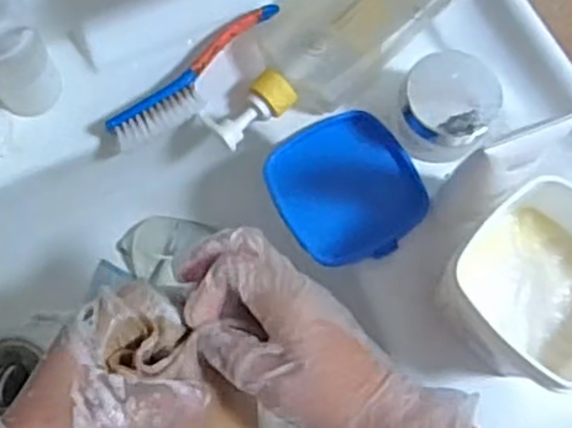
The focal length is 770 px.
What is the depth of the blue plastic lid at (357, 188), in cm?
53.1
